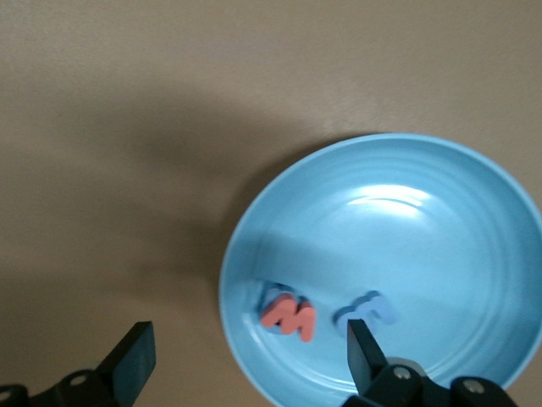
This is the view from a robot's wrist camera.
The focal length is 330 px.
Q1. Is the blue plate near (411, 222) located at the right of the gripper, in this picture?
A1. yes

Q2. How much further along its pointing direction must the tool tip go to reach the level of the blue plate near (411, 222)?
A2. around 1.8 inches

